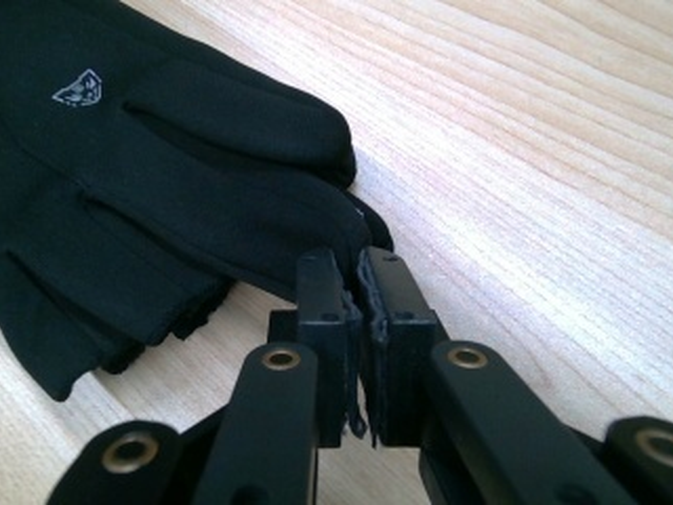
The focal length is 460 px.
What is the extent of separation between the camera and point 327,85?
0.160 m

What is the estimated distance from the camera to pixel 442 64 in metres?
0.161

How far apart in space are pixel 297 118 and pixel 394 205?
0.132 ft

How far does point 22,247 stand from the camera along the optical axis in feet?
0.362

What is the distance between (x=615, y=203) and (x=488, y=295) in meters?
0.049

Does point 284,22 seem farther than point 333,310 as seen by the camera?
Yes

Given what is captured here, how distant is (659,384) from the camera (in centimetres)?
12.2

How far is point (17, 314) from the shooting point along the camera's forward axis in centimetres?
10.2

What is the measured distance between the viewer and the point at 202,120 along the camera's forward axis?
0.124 meters

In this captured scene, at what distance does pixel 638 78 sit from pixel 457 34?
0.060 metres

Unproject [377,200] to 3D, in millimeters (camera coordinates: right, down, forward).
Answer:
(12, -16, 143)

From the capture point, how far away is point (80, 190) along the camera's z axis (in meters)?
0.122

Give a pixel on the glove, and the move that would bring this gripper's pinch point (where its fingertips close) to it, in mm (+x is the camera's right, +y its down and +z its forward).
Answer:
(74, 158), offset (-77, -33, 13)

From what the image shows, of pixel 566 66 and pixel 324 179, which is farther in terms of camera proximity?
pixel 566 66

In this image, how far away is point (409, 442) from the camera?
0.255ft

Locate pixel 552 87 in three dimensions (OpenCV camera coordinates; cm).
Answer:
(7.1, -5.5, 15.5)

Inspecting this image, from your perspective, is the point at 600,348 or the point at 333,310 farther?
the point at 600,348

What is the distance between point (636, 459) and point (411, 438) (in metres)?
0.033
